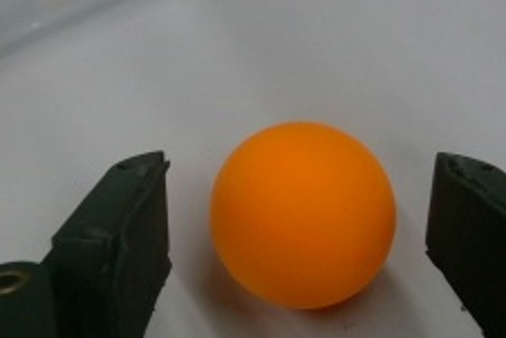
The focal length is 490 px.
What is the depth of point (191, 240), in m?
0.120
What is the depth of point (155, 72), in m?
0.142
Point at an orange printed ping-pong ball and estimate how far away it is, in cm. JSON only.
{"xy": [303, 198], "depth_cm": 8.8}
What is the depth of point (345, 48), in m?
0.150
